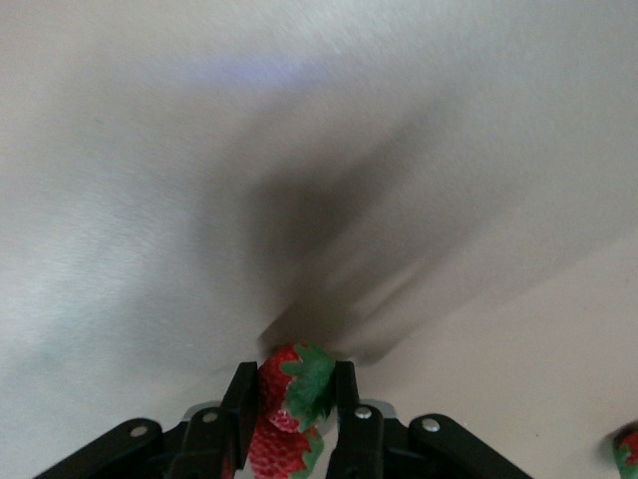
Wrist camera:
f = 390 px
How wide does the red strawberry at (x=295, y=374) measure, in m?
Around 0.027 meters.

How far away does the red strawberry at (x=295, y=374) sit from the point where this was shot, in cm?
Around 14.5 centimeters.

